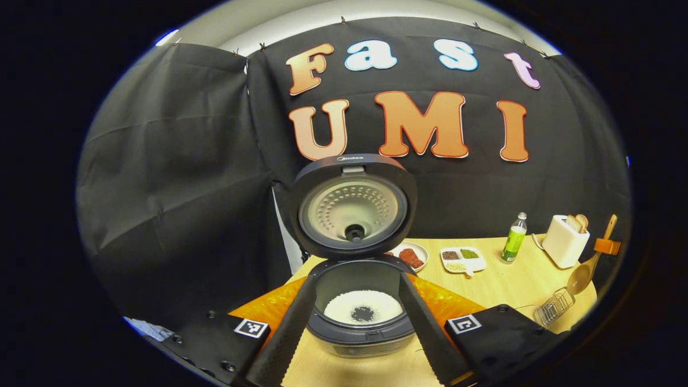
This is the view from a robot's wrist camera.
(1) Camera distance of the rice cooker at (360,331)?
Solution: 19.8 cm
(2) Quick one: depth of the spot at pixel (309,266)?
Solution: 61.6 cm
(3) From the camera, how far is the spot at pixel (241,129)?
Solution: 83.2 cm
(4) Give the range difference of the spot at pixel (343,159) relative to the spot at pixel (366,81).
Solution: -38.0 cm
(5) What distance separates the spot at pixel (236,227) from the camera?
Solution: 76.9 cm
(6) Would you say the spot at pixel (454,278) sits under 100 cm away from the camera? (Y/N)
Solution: Y
